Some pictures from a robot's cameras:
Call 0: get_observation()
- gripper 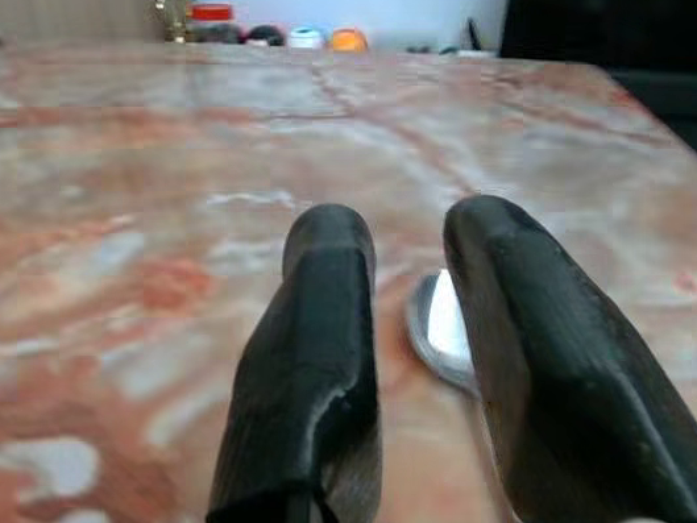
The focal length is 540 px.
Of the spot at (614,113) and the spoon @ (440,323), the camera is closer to the spoon @ (440,323).
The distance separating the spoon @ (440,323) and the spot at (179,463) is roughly 4 in.
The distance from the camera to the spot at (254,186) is 15 in.
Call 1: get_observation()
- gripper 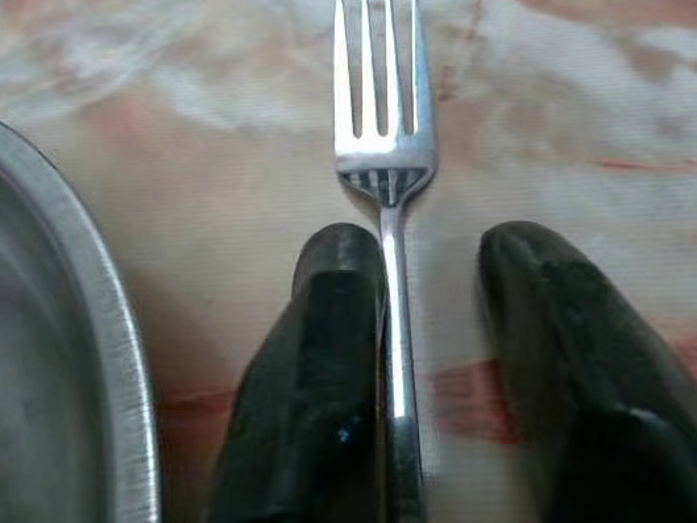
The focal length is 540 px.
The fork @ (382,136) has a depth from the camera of 5 in.
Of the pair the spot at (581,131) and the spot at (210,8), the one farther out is the spot at (210,8).
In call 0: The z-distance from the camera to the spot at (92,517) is 7 in.
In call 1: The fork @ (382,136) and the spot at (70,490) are 4 in apart.
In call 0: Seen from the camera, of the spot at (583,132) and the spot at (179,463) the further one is the spot at (583,132).
